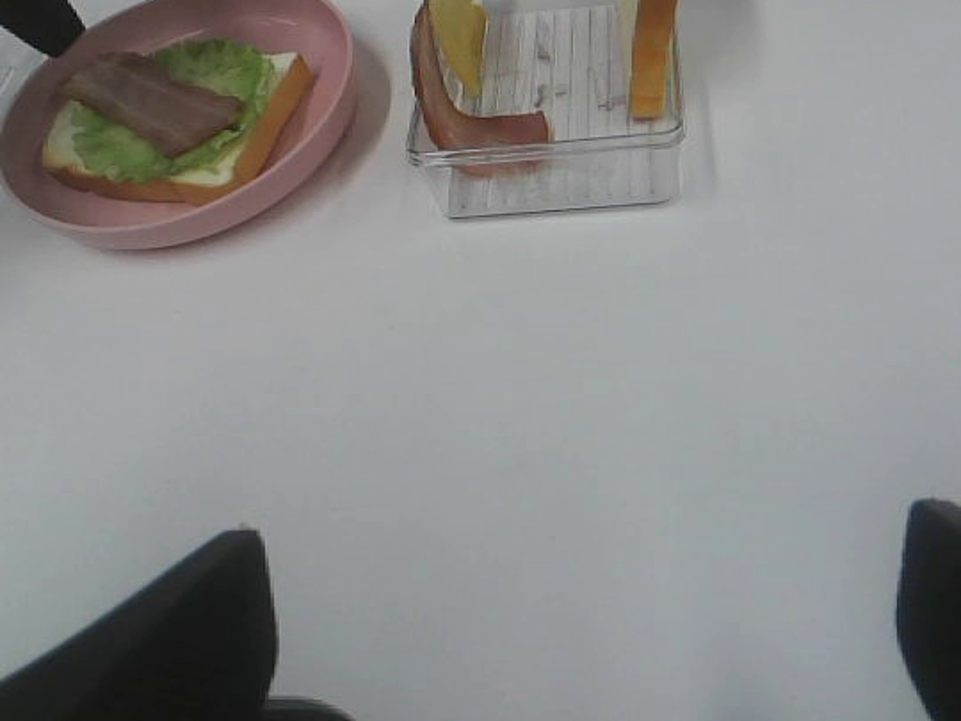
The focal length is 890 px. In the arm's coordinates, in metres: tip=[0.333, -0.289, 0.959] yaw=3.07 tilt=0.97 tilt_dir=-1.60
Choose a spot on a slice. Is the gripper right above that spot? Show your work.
Slice: at (643, 66)
Where the gripper would land: below the image
Offset right in the image ≈ 0.033 m
Offset up in the image ≈ 0.333 m
Image right, in the arm's axes = (cos(yaw), sin(yaw)) = (cos(3.07), sin(3.07)) = (-0.997, 0.072)
Image up, in the arm's axes = (-sin(yaw), cos(yaw)) = (-0.072, -0.997)
Move = offset right * image right + offset up * image up = 0.033 * (-0.997, 0.072) + 0.333 * (-0.072, -0.997) = (-0.057, -0.330) m
New position = tip + move = (0.333, -0.289) + (-0.057, -0.330) = (0.276, -0.619) m
Distance to move = sqrt((-0.057)^2 + (-0.330)^2) = 0.335 m
Lined up (within 0.02 m)? 0.335 >= 0.02, so no
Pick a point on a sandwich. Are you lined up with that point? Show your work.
Sandwich: at (184, 121)
Where the gripper would land: below the image
Offset right in the image ≈ -0.212 m
Offset up in the image ≈ 0.333 m
Image right, in the arm's axes = (cos(yaw), sin(yaw)) = (cos(3.07), sin(3.07)) = (-0.997, 0.072)
Image up, in the arm's axes = (-sin(yaw), cos(yaw)) = (-0.072, -0.997)
Move = offset right * image right + offset up * image up = -0.212 * (-0.997, 0.072) + 0.333 * (-0.072, -0.997) = (0.187, -0.347) m
New position = tip + move = (0.333, -0.289) + (0.187, -0.347) = (0.520, -0.636) m
Distance to move = sqrt(0.187^2 + (-0.347)^2) = 0.394 m
Lined up (within 0.02 m)? 0.394 >= 0.02, so no
